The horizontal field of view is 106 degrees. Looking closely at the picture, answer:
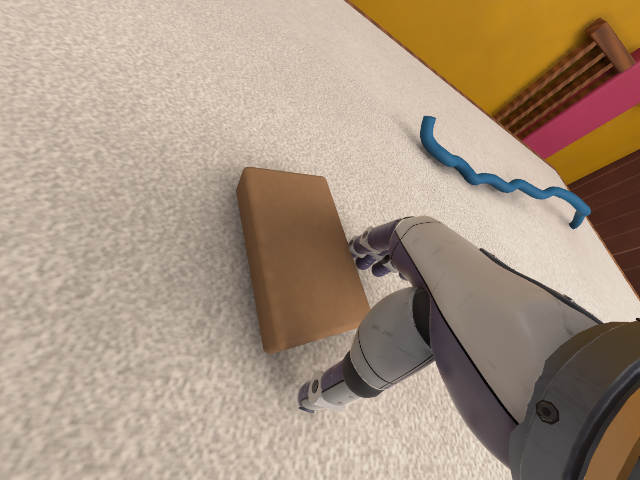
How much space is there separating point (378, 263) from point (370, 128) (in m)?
0.271

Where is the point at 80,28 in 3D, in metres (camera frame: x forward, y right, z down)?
(0.217, -0.213, -0.189)

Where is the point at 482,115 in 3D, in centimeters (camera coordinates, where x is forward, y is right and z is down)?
(84.5, 56.3, -43.1)

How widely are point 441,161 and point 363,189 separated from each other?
228 millimetres

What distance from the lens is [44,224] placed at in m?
0.144

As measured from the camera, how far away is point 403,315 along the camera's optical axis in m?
0.091

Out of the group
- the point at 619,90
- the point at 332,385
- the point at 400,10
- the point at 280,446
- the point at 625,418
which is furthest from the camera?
the point at 619,90

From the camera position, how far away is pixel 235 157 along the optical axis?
236 mm

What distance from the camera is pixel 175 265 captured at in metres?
0.168

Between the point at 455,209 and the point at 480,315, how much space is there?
0.398 metres

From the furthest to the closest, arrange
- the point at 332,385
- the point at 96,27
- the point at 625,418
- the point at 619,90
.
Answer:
the point at 619,90 → the point at 96,27 → the point at 332,385 → the point at 625,418

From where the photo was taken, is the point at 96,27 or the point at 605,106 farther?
the point at 605,106

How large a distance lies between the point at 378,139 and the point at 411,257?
337 millimetres

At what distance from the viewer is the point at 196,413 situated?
13.8 cm

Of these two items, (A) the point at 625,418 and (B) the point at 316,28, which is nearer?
(A) the point at 625,418

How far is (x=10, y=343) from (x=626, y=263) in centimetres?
256.2

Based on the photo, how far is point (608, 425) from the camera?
0.139ft

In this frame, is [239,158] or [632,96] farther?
[632,96]

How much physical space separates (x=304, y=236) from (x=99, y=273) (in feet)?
0.424

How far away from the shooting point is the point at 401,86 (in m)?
0.569

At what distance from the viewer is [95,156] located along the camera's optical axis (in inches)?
6.87

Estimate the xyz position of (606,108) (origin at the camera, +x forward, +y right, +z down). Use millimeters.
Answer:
(1415, 1663, -763)

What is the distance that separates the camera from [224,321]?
166 mm
